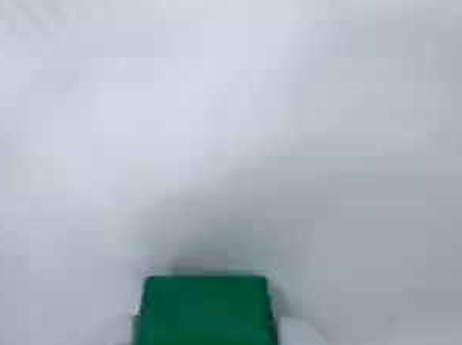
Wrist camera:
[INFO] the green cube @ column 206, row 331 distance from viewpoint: 6.6 cm
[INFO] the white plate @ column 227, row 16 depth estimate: 5.9 cm
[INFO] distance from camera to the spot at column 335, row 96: 6.4 cm
